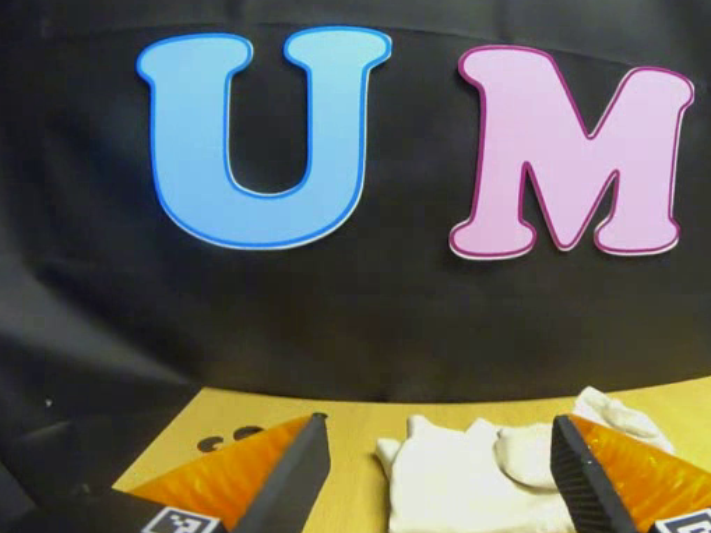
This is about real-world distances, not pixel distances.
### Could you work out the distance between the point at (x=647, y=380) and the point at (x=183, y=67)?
0.922m

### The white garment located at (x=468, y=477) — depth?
0.509m

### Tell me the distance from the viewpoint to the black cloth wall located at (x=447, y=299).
0.613m

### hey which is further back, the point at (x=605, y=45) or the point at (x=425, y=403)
the point at (x=425, y=403)

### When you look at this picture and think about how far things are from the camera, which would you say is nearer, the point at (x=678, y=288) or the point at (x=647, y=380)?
the point at (x=678, y=288)

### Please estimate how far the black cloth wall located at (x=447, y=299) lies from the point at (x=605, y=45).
0.458m

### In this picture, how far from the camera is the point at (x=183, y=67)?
0.511m

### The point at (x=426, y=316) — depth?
0.628m

